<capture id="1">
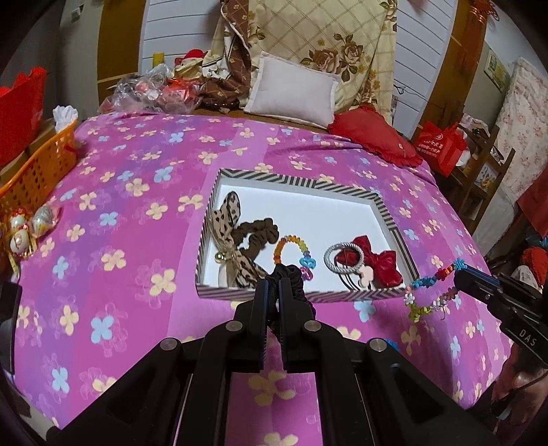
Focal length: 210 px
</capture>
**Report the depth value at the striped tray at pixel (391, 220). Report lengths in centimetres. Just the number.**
36.3

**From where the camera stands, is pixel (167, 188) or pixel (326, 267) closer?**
pixel (326, 267)

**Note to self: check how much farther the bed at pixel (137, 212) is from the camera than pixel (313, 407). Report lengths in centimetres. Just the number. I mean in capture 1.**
13.0

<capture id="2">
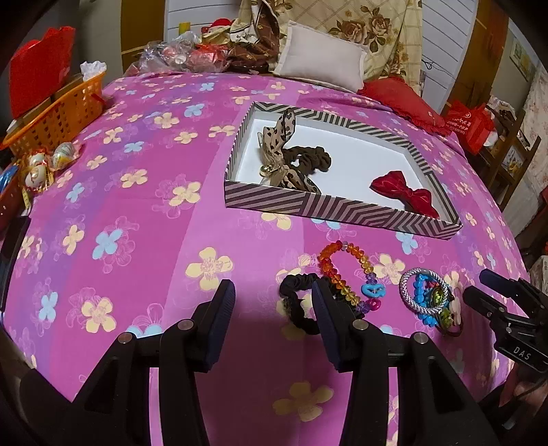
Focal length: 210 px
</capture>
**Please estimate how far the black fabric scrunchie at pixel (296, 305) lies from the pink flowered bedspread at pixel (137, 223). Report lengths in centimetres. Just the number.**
17.9

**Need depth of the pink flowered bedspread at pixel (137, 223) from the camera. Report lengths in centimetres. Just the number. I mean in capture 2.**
19.0

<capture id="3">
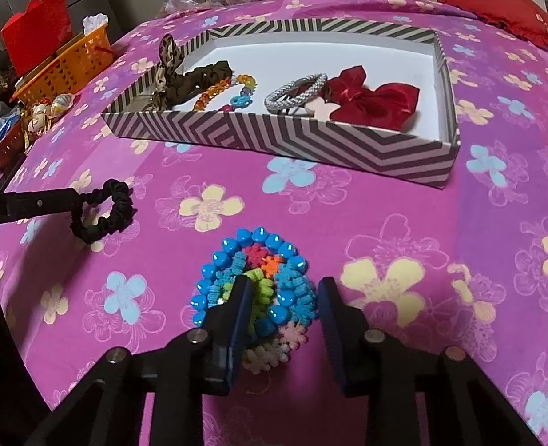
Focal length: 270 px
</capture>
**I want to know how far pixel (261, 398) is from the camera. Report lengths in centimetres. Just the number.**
10.6

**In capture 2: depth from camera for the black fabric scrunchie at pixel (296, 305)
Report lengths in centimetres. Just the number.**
15.2

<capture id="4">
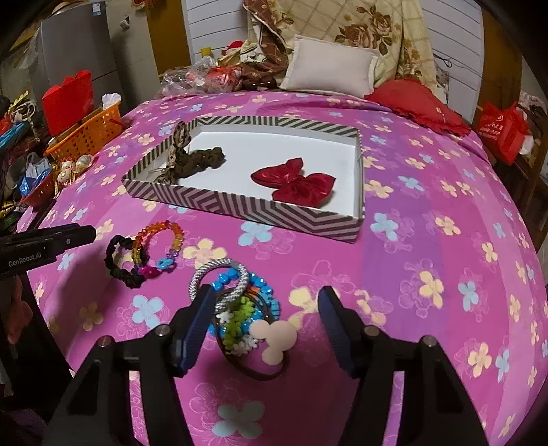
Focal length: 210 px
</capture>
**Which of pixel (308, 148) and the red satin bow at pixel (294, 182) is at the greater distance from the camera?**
pixel (308, 148)

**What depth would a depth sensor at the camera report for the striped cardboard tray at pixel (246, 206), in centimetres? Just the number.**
20.8

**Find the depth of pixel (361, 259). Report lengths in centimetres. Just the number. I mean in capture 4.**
18.6

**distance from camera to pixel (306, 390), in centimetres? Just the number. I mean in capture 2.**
12.6

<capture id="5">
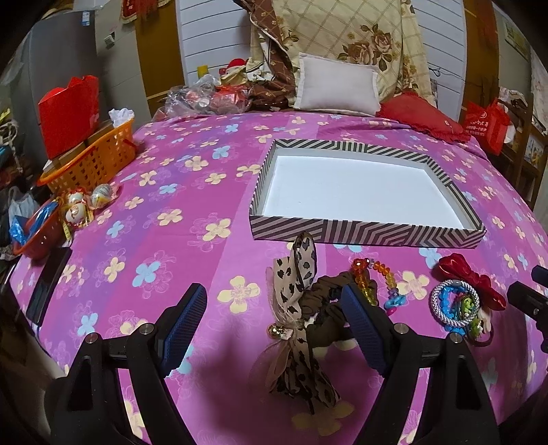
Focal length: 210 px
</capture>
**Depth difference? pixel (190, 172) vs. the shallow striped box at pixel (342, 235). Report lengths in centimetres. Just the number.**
15.6

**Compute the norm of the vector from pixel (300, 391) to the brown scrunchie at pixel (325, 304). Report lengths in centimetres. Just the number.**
7.7

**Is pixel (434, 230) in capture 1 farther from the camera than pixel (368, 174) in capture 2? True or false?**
True

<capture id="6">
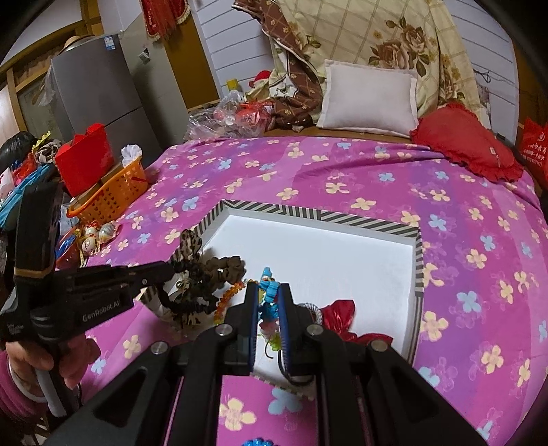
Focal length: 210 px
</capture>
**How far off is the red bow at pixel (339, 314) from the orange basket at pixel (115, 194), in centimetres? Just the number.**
67.6

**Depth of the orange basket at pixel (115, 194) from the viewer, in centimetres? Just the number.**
53.1

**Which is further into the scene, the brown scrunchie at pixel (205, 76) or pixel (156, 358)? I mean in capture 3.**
brown scrunchie at pixel (205, 76)

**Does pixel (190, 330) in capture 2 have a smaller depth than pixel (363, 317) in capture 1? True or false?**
True

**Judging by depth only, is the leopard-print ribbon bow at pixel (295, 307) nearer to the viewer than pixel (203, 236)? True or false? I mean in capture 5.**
True

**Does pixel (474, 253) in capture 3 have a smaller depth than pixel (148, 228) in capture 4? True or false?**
True

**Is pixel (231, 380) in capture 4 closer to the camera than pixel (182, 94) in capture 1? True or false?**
True

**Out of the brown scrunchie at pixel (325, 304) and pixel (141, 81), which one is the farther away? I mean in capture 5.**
pixel (141, 81)

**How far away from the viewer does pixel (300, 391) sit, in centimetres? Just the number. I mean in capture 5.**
11.5

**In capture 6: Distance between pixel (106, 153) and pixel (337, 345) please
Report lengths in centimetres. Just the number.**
75.6

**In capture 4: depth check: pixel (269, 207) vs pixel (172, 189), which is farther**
pixel (172, 189)

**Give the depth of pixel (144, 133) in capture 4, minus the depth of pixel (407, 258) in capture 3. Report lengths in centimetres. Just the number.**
36.5

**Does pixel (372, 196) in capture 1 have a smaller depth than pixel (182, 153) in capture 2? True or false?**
False

